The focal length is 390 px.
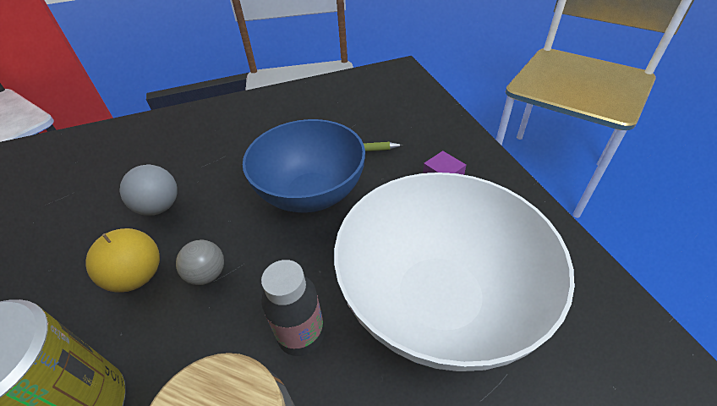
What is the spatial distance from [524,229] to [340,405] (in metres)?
0.217

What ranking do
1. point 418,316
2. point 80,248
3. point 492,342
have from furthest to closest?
point 80,248 → point 418,316 → point 492,342

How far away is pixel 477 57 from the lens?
8.509 ft

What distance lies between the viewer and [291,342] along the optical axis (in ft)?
1.017

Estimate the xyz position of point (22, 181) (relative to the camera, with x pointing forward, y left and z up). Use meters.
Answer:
(0.502, 0.431, 0.028)

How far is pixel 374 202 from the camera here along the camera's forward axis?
36.9cm

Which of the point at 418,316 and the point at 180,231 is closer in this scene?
the point at 418,316

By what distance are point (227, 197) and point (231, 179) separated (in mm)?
31

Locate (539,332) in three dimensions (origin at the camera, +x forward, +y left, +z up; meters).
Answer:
(0.286, -0.132, -0.095)

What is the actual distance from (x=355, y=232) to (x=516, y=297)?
15.1cm

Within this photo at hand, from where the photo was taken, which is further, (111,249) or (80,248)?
(80,248)

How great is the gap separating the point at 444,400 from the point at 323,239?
0.625 ft

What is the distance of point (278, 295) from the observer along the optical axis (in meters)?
0.270

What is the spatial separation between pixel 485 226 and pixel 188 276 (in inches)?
11.12

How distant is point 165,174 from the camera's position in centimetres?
43.0

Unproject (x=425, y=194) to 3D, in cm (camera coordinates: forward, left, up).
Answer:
(38.8, -6.7, 0.9)

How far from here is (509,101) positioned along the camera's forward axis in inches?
57.84

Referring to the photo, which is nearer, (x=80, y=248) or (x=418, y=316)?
(x=418, y=316)

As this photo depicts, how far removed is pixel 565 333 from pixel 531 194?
168 mm

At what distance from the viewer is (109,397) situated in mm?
288

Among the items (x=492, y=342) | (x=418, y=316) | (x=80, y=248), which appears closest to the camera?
(x=492, y=342)

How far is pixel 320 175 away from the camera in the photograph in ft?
1.570

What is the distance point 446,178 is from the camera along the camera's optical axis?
0.377 metres
